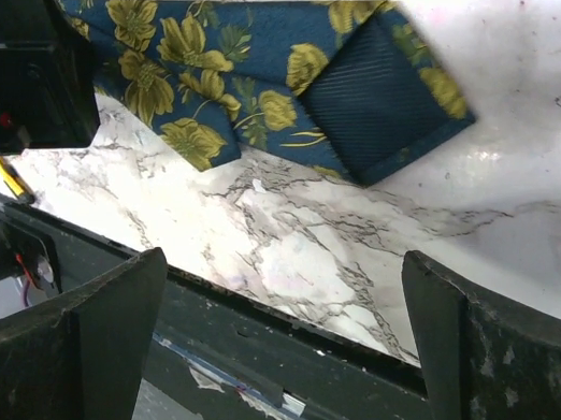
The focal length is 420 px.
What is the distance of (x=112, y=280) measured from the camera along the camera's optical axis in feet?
0.376

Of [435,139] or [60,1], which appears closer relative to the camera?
[435,139]

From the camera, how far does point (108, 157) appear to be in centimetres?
29.5

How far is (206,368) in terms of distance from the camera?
30.8 centimetres

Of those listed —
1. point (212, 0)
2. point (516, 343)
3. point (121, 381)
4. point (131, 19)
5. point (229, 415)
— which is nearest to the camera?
point (516, 343)

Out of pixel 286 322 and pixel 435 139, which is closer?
pixel 435 139

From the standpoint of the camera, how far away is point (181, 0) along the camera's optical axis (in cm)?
19.8

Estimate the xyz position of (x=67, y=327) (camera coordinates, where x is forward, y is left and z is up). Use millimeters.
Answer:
(89, 44, -24)

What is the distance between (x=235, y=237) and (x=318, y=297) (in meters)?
0.058

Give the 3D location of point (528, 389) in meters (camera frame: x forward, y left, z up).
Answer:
(0.066, -0.040, -0.029)

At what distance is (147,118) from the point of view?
0.752 ft

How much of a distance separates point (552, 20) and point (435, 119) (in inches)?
1.73

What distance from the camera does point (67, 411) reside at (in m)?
0.089

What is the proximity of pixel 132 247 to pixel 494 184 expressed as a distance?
0.849ft

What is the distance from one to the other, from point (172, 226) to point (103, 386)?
17.5 centimetres

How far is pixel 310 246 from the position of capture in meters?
0.205

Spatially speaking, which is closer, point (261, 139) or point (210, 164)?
point (261, 139)

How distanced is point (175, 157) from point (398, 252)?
14.1 centimetres

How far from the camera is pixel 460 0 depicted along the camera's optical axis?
0.128m

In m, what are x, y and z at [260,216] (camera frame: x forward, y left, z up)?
(0.220, 0.010, -0.003)

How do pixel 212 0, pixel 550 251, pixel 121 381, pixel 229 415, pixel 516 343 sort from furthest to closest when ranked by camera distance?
pixel 229 415 > pixel 212 0 > pixel 550 251 > pixel 121 381 > pixel 516 343

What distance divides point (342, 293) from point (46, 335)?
0.466 feet

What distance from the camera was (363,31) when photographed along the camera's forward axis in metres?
0.150
